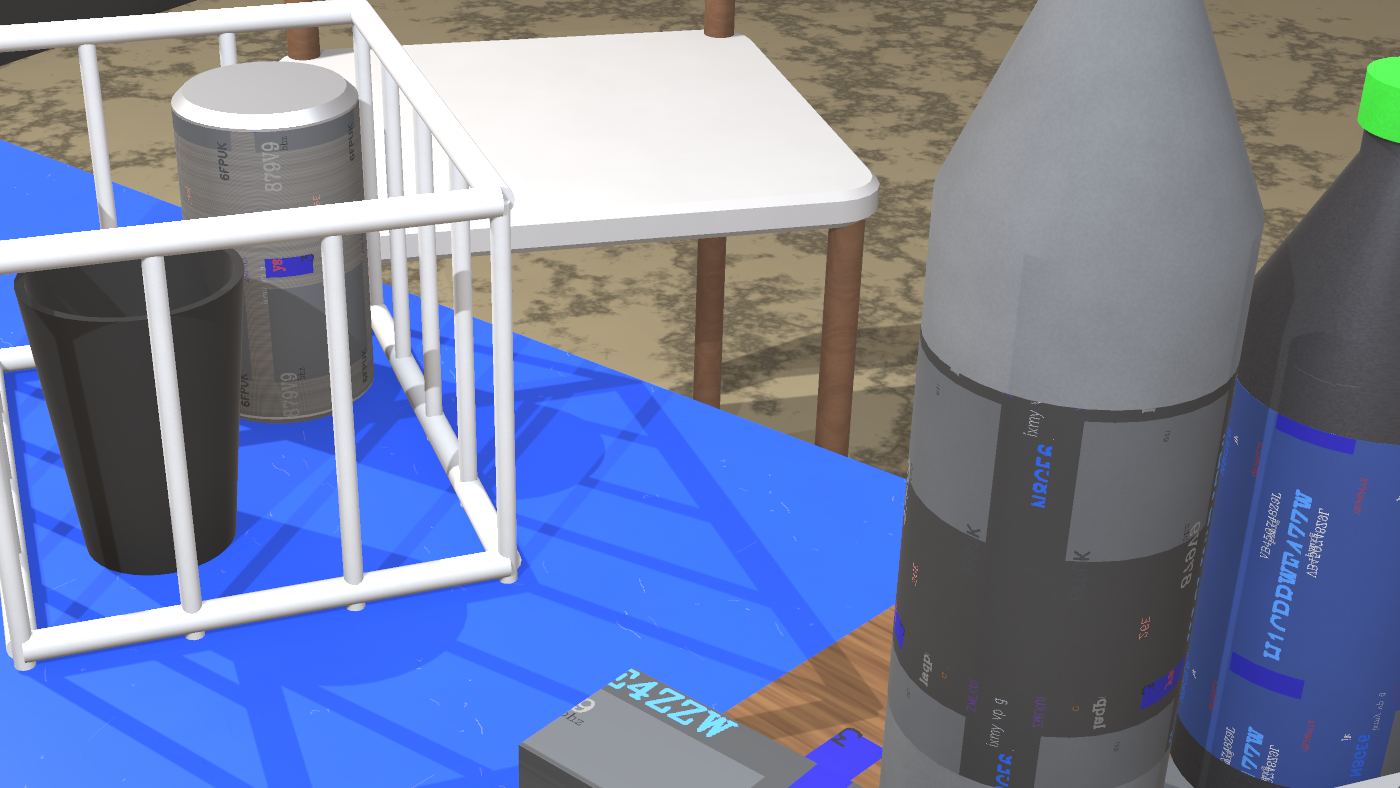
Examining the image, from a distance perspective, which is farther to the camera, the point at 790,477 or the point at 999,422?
the point at 790,477

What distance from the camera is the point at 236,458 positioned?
2.105 feet

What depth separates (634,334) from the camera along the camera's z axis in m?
2.279

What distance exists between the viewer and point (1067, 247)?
1.378 ft

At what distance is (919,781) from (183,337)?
0.854ft

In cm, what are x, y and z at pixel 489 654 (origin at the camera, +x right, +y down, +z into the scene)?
(-6.5, 8.1, 60.1)

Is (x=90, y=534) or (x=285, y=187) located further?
(x=285, y=187)

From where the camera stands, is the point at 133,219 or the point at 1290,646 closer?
the point at 1290,646

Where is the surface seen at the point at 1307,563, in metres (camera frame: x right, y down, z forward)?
(0.157, 0.044, 0.501)

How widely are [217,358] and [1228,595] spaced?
0.313 m

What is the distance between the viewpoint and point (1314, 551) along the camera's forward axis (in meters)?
0.498

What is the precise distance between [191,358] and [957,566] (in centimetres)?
26.0

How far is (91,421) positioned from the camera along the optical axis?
0.601 m

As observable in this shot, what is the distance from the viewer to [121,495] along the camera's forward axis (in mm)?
616

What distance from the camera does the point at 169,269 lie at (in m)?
0.643

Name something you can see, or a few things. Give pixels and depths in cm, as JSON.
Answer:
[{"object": "cup", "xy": [122, 403], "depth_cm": 59.6}]

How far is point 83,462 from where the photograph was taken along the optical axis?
613 millimetres

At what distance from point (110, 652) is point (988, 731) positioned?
10.94 inches
